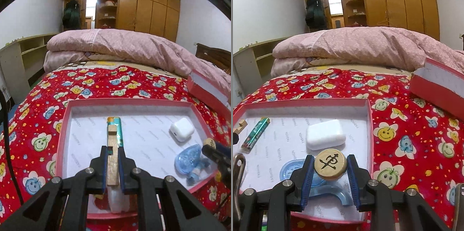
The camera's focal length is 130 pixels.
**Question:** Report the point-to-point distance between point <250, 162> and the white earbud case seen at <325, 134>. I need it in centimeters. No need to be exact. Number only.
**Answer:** 13

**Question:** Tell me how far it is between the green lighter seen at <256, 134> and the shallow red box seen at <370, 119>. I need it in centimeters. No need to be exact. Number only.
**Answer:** 20

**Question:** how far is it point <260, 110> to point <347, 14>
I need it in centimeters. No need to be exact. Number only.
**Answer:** 324

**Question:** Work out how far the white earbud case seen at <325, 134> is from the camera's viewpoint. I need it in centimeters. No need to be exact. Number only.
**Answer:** 17

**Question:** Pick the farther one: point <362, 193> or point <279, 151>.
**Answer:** point <279, 151>

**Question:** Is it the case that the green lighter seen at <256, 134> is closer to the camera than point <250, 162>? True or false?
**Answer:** false

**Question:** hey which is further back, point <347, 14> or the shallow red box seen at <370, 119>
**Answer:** point <347, 14>

